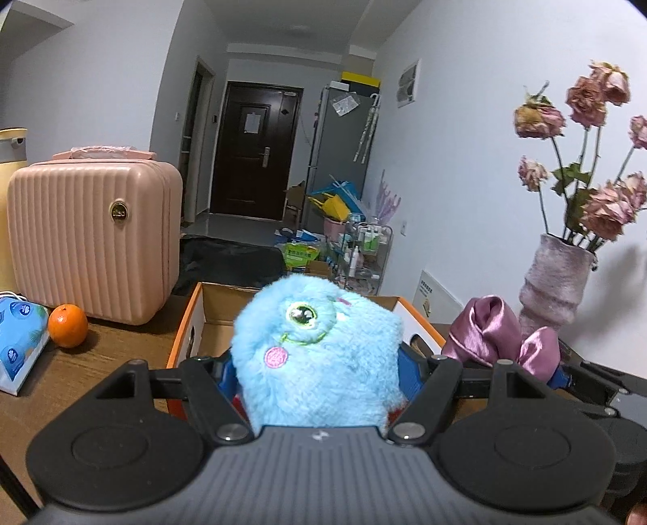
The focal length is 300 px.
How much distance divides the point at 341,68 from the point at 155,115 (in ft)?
9.610

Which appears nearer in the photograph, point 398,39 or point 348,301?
point 348,301

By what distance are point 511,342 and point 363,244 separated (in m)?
1.792

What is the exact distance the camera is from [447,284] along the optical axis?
50.02 inches

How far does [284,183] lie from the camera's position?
180.21 inches

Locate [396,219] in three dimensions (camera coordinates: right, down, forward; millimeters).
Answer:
(501, -342, 1974)

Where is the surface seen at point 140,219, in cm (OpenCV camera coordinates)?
(-22.6, -6.3, 32.5)

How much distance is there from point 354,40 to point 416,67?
1.672 metres

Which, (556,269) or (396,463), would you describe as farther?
(556,269)

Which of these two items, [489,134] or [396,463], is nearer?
[396,463]

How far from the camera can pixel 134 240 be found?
0.331 m

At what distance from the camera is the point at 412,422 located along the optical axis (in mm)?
63

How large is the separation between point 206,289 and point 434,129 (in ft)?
5.184

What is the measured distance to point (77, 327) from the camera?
300mm

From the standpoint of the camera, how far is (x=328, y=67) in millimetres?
3883

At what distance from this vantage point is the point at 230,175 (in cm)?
442.6

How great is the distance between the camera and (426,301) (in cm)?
139.4

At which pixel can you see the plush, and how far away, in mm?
[320,355], 115 mm
